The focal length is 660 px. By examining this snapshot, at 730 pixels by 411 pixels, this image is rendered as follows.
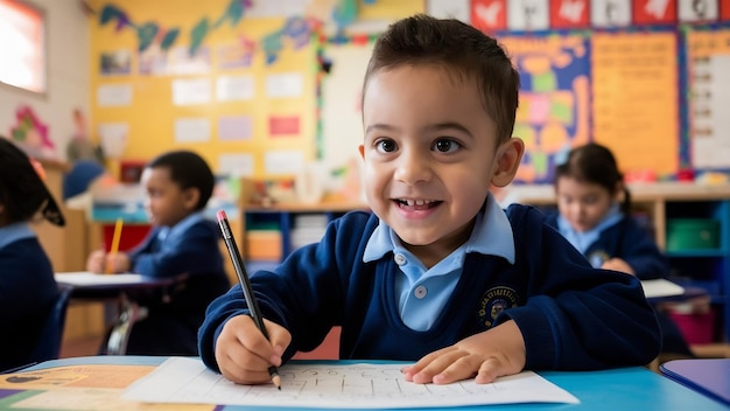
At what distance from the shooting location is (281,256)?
394 cm

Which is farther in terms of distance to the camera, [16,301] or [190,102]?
[190,102]

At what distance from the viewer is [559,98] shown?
4137mm

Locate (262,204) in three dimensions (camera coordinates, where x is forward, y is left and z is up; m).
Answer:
(4.08, 0.63, 0.00)

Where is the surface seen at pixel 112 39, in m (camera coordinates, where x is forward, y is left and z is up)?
(4.62, 1.76, 1.16)

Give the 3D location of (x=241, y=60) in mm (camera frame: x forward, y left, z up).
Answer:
(4508, 836, 986)

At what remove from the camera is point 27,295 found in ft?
5.02

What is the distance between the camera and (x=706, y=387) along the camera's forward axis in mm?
545

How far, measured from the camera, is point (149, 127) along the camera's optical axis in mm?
4598

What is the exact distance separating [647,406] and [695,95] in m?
4.07

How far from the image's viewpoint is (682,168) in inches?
160

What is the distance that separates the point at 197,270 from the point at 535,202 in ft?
7.04

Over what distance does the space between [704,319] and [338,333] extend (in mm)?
3337

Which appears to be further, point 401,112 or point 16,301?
point 16,301

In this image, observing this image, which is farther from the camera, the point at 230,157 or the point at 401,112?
the point at 230,157

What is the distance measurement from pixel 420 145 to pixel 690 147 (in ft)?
12.6

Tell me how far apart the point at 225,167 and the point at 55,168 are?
1632mm

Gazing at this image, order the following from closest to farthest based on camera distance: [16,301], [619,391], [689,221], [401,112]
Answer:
[619,391] → [401,112] → [16,301] → [689,221]

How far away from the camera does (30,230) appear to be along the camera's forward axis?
1.66 m

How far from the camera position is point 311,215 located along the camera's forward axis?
4035 mm

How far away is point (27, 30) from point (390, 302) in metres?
3.75

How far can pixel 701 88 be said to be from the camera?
159 inches

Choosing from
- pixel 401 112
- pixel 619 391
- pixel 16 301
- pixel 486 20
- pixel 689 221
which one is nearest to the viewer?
pixel 619 391
